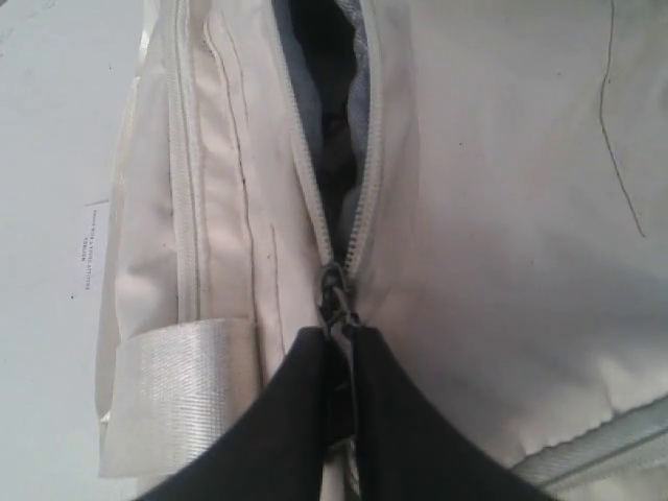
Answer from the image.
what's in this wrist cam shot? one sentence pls A dark gripper is at the slider of a partly open zipper on a pale fabric item lying on a white surface.
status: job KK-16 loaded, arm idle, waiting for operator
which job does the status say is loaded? The loaded job is KK-16.
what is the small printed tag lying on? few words on the white surface
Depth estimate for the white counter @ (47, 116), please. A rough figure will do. approx. 414 millimetres
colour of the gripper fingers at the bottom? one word black
